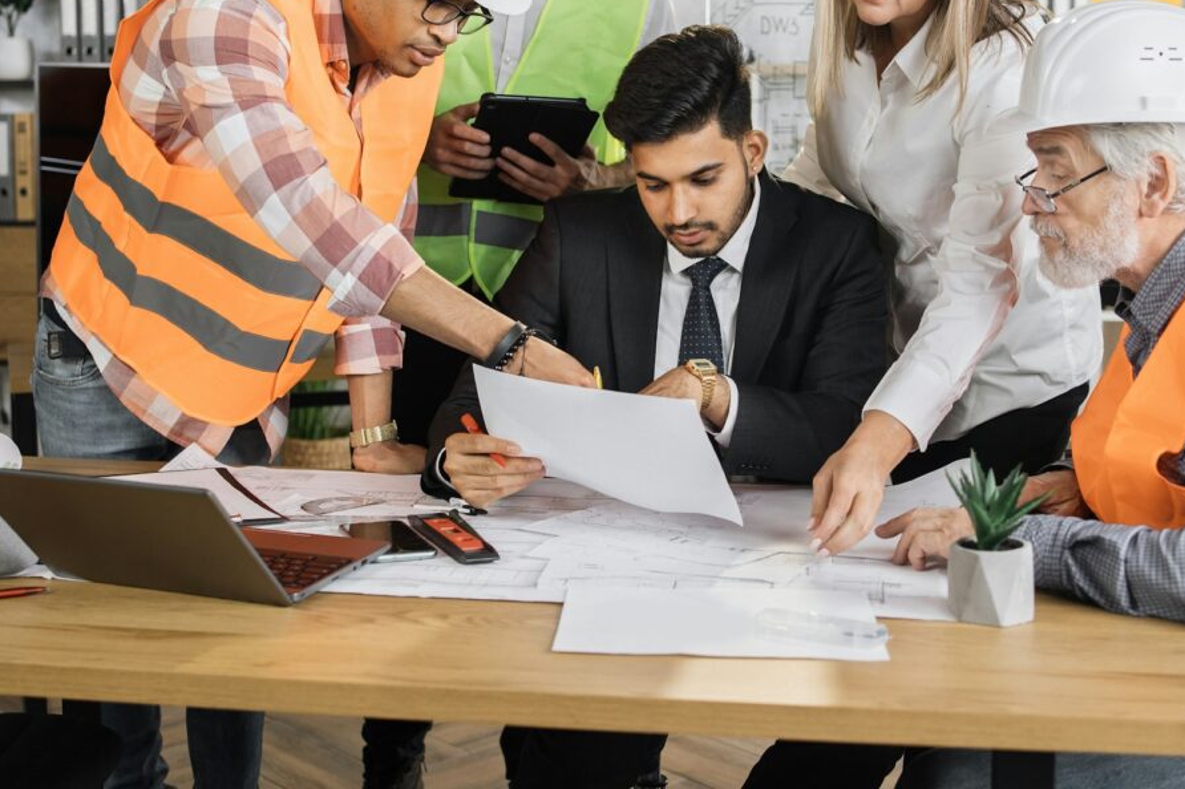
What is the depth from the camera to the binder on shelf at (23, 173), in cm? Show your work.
Edges: (23, 112), (25, 221)
True size parallel to the image plane ≈ 39.1 cm
Size in pixels = √((25 - 23)² + (221 - 112)²) = 109 px
Focal length ≈ 1390 px
Distance from the camera = focal length · true size / size in pixels = 1390 · 39.1 / 109 = 498.6 cm
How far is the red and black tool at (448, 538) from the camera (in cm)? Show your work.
Edges: (407, 517), (499, 558)
True size parallel to the image plane ≈ 11.0 cm
Size in pixels = √((499 - 407)² + (558 - 517)²) = 101 px
Distance from the camera = focal length · true size / size in pixels = 1390 · 11.0 / 101 = 151.4 cm
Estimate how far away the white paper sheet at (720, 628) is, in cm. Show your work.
Edges: (558, 617), (884, 625)
True size parallel to the image plane ≈ 29.5 cm
Size in pixels = √((884 - 558)² + (625 - 617)²) = 326 px
Distance from the camera = focal length · true size / size in pixels = 1390 · 29.5 / 326 = 125.8 cm
